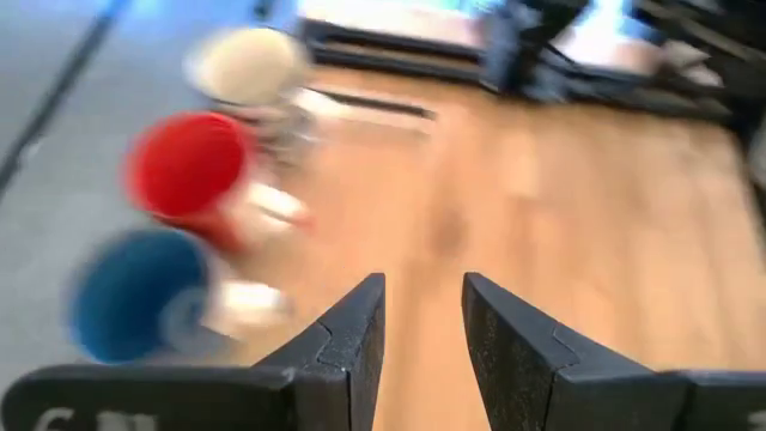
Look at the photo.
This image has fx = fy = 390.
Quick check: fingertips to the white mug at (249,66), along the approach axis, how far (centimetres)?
about 22.0 centimetres

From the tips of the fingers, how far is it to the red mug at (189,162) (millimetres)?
about 246 millimetres

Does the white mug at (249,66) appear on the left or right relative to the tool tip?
left

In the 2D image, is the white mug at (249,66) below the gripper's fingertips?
no

